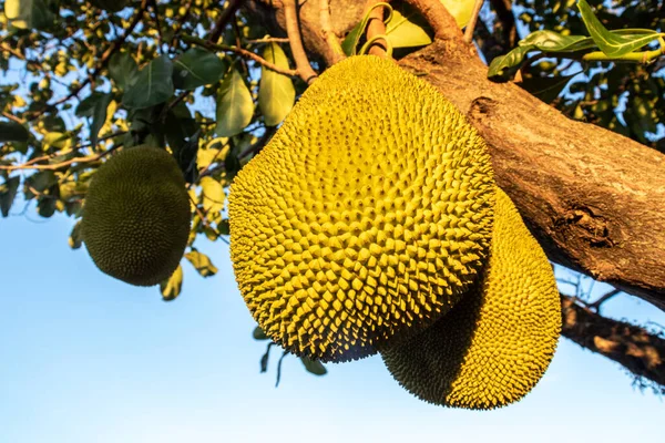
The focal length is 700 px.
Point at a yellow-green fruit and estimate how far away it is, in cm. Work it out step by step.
Position in the image: (360, 213)
Edges: (294, 352), (425, 82)
Span in the image = √((425 - 294)² + (352 - 82)²) = 300 px
Actual span ≈ 30.6 cm
Distance from the camera = focal length · actual span / span in the image = 700 · 30.6 / 300 = 71.4 cm
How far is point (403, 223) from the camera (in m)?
0.69
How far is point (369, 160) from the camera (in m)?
0.70
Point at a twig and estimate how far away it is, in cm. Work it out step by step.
Position in the image: (239, 53)
Edges: (183, 35), (297, 73)
Span in the image = √((297 - 183)² + (73 - 35)²) = 120 px
Actual span ≈ 17.7 cm
Distance from the camera = focal length · actual span / span in the image = 700 · 17.7 / 120 = 103.2 cm
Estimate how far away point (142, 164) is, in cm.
123.4
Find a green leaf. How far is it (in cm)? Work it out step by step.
Position in the image: (275, 88)
Edges: (275, 43), (276, 125)
Span in the image = √((276 - 275)² + (125 - 43)²) = 82 px
Actual span ≈ 12.4 cm
Distance from the camera = focal length · actual span / span in the image = 700 · 12.4 / 82 = 105.9 cm
